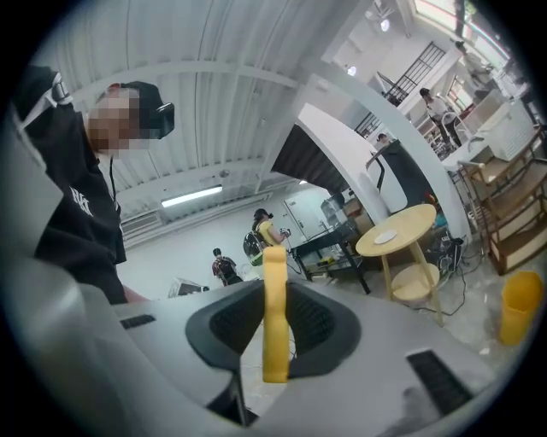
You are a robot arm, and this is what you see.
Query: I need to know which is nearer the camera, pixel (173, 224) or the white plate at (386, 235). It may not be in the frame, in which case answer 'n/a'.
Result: white plate at (386, 235)
